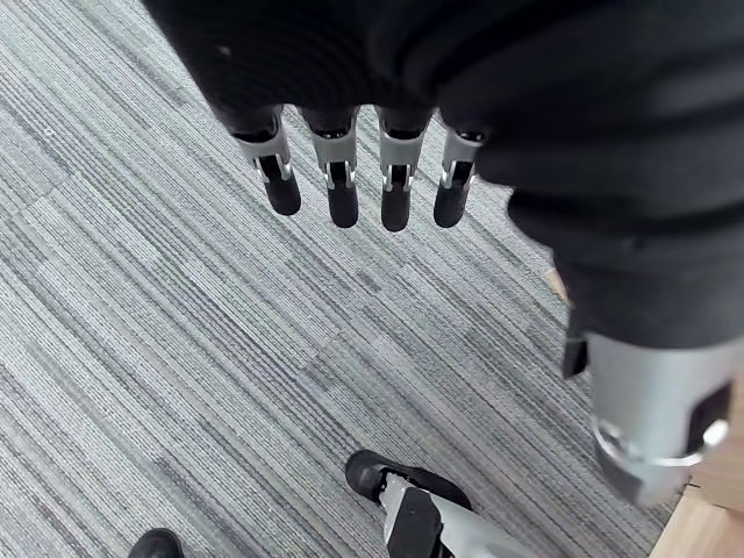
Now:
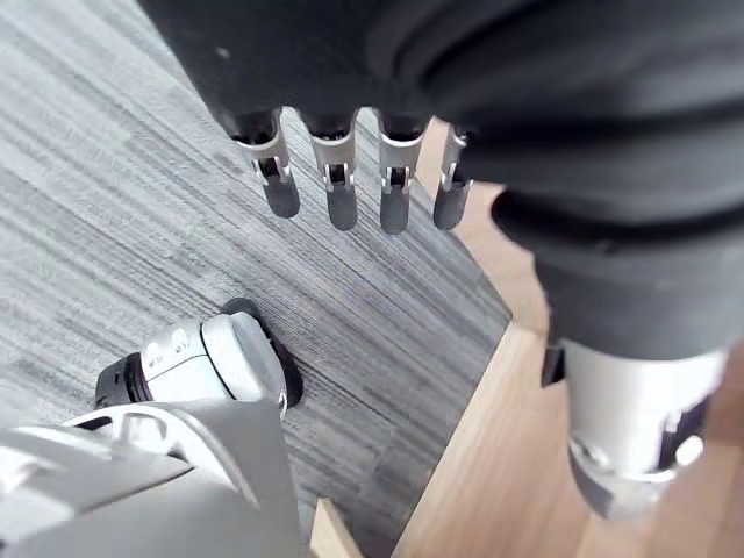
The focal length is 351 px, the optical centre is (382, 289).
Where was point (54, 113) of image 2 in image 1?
[237, 238]
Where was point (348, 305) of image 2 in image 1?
[472, 440]
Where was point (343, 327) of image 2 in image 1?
[465, 467]
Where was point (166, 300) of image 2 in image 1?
[292, 411]
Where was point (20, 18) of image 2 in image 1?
[225, 162]
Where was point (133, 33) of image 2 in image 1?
[307, 172]
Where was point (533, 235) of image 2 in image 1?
on the gripper
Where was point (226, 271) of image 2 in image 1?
[350, 387]
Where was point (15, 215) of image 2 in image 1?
[192, 321]
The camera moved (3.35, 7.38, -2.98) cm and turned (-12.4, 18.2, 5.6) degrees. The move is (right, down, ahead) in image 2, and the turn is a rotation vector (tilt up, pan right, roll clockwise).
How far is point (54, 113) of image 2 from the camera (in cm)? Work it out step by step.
Same point in image 1: (237, 238)
Lens distortion: small
With the camera's turn undone = (237, 238) rotated by (12.4, -18.2, -5.6) degrees = (54, 160)
Shift in y = 160 - 113 = 47 px
Pixels from centre = 160 - 289 = -129 px
Depth = (focal length * move down - pixels from centre * move ahead) / shift = (351 * 7.38 - (-129) * (-2.98)) / 47 = (2590.38 - 384.42) / 47 = 2205.96 / 47 = 46.9 cm
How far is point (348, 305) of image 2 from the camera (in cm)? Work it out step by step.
Same point in image 1: (472, 440)
Lens distortion: small
With the camera's turn undone = (472, 440) rotated by (12.4, -18.2, -5.6) degrees = (366, 349)
Shift in y = 349 - 305 = 44 px
Pixels from centre = 349 - 289 = 60 px
Depth = (focal length * move down - pixels from centre * move ahead) / shift = (351 * 7.38 - 60 * (-2.98)) / 44 = (2590.38 - (-178.8)) / 44 = 2769.18 / 44 = 62.9 cm
